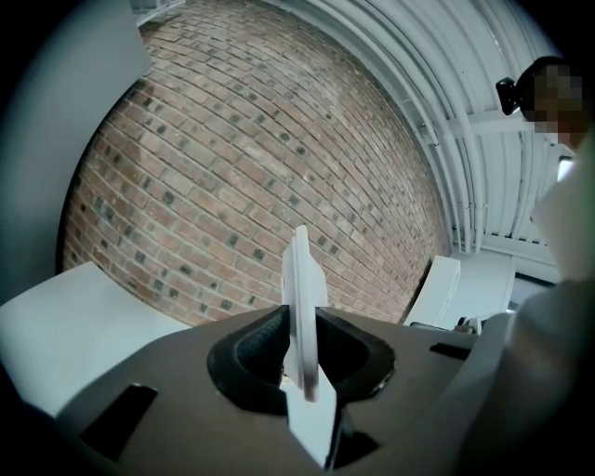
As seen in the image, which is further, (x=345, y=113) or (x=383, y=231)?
(x=383, y=231)

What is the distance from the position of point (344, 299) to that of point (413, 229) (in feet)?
2.512

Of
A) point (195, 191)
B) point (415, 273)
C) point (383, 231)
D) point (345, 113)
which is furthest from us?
point (415, 273)

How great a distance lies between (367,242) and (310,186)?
1.396 feet

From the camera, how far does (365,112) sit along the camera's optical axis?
23.11 inches

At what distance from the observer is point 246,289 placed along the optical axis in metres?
0.498

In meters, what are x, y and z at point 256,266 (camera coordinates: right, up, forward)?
(-0.152, -0.109, 0.500)

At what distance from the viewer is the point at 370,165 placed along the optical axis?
25.14 inches

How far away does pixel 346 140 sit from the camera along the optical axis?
564 mm

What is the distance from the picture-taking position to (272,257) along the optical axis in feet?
1.706

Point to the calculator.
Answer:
(300, 306)

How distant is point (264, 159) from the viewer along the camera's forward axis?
1.485 feet

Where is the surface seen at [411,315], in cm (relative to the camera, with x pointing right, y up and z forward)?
(104.0, -72.3, 97.6)

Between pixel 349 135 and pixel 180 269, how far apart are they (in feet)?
2.951

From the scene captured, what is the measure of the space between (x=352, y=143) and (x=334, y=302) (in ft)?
2.626

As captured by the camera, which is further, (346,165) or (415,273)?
(415,273)

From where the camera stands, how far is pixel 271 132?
44.4 cm

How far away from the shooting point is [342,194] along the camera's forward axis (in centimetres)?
59.6
